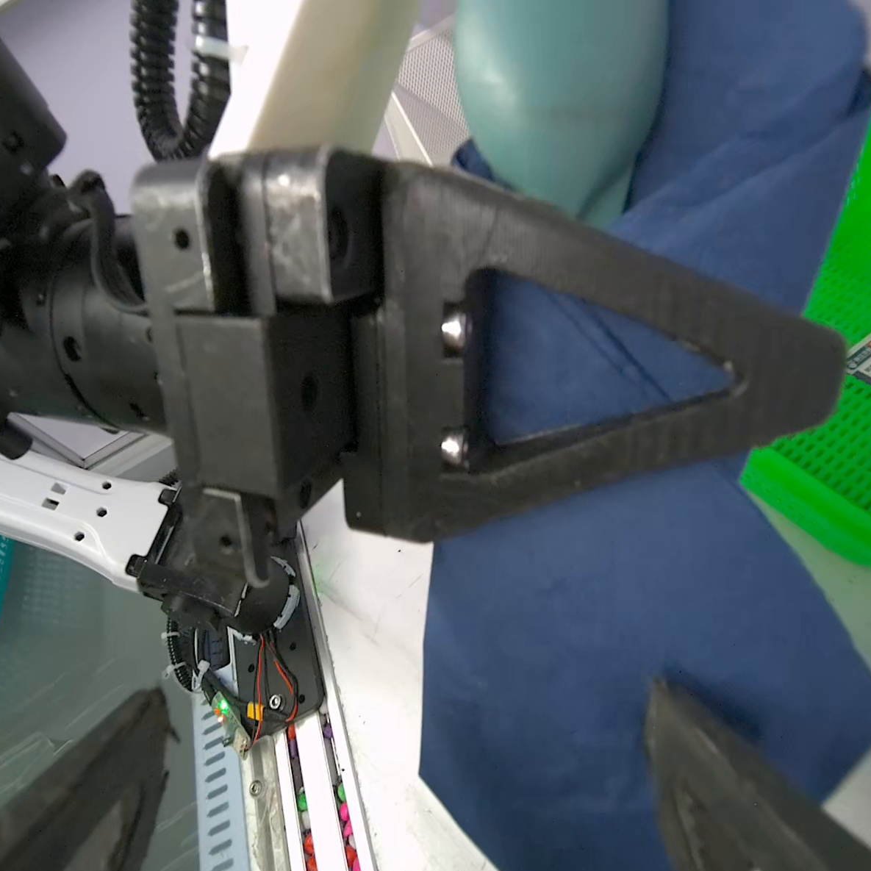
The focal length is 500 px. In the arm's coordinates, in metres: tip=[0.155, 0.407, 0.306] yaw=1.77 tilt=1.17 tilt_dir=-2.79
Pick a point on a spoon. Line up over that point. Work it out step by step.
Spoon: at (556, 100)
Going straight down, the gripper lands at: (443, 740)
Gap right in the picture ≈ 0.051 m
Gap up in the picture ≈ 0.071 m
Picture right, in the arm's axes = (cos(yaw), sin(yaw)) = (cos(1.77), sin(1.77)) = (-0.198, 0.980)
Picture up, in the arm's axes = (-sin(yaw), cos(yaw)) = (-0.980, -0.198)
Move = gap right × picture right + gap up × picture up = 0.051 × (-0.198, 0.980) + 0.071 × (-0.980, -0.198) = (-0.080, 0.036) m
New position = tip + move = (0.155, 0.407) + (-0.080, 0.036) = (0.075, 0.443) m
Length of the move = √((-0.080)² + 0.036²) = 0.088 m
Already lined up (within 0.02 m)? 0.088 ≥ 0.02, so no
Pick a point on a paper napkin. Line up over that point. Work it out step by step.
Paper napkin: at (579, 610)
Going straight down, the gripper lands at: (443, 740)
Gap right in the picture ≈ 0.038 m
Gap up in the picture ≈ 0.017 m
Picture right, in the arm's axes = (cos(yaw), sin(yaw)) = (cos(1.77), sin(1.77)) = (-0.198, 0.980)
Picture up, in the arm's axes = (-sin(yaw), cos(yaw)) = (-0.980, -0.198)
Move = gap right × picture right + gap up × picture up = 0.038 × (-0.198, 0.980) + 0.017 × (-0.980, -0.198) = (-0.024, 0.034) m
New position = tip + move = (0.155, 0.407) + (-0.024, 0.034) = (0.131, 0.441) m
Length of the move = √((-0.024)² + 0.034²) = 0.042 m
Already lined up (within 0.02 m)? 0.042 ≥ 0.02, so no
